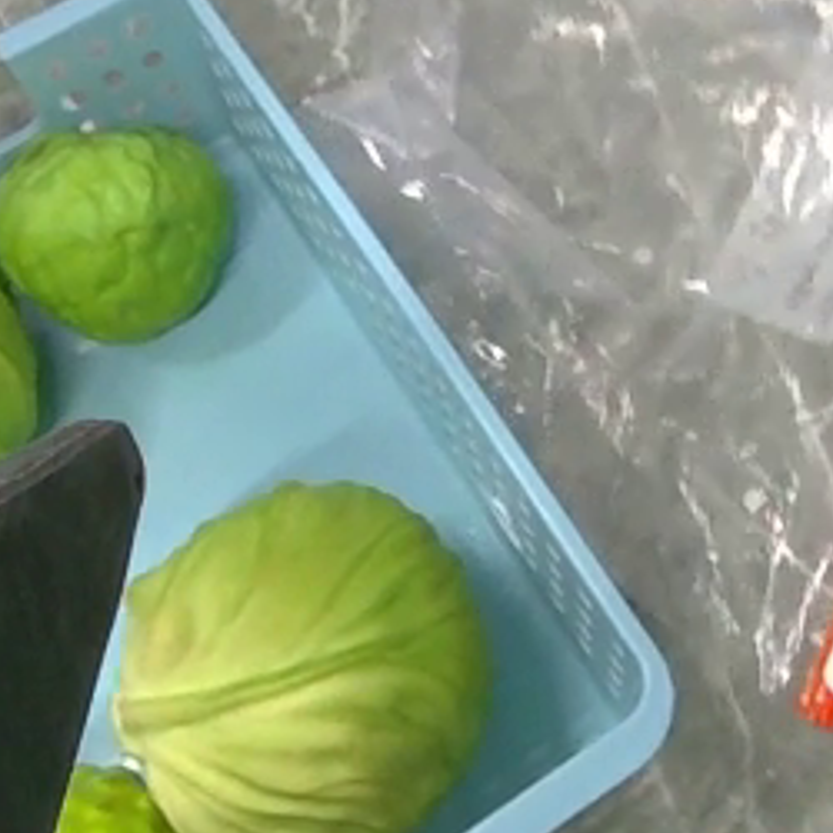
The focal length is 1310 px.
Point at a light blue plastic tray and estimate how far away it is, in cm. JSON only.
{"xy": [314, 374], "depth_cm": 44.0}
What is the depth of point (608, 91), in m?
0.489
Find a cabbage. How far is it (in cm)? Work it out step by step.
Position in the image: (298, 708)
Edge pixels: (140, 763), (471, 598)
Apparent size = √((471 − 140)² + (763 − 598)²) = 370 px
Physical size ≈ 9.1 cm
Distance = focal length × physical size ÷ apparent size = 1310 × 9.1 ÷ 370 = 32.2 cm
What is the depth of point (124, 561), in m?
0.151
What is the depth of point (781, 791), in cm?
37.1
